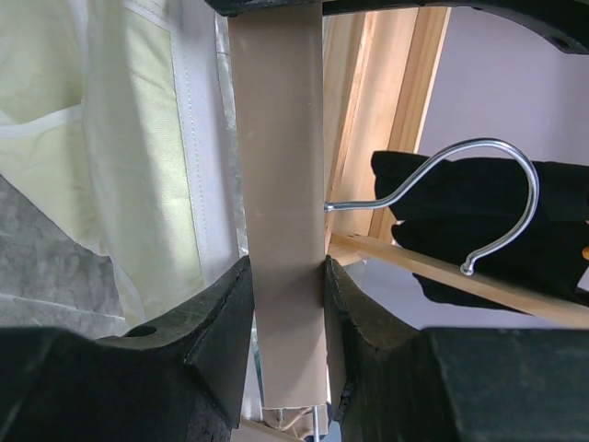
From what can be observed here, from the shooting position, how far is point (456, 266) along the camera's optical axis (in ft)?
1.546

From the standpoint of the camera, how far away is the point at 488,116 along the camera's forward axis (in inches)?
23.05

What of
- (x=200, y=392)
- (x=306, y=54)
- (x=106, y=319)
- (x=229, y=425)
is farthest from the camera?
(x=106, y=319)

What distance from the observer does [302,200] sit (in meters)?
0.128

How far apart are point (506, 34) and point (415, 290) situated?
0.443m

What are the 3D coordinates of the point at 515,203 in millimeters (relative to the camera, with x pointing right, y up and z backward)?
(199, 14, -333)

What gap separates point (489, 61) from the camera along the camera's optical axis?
586 mm

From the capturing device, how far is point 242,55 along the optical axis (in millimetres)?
115

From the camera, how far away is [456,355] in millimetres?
32

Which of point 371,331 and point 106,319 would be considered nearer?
point 371,331

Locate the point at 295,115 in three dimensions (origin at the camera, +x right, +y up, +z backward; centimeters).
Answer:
(-0.2, 3.4, -12.0)

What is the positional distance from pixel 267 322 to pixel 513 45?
0.633m

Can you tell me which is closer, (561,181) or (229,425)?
(229,425)

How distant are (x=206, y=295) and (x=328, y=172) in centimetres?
34.0

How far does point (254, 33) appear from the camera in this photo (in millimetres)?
113

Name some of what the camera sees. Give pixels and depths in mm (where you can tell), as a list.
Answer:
- metal hook (531, 189): 307 mm
- underwear (138, 138)

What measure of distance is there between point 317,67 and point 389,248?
42.3 centimetres

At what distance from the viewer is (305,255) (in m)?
0.135
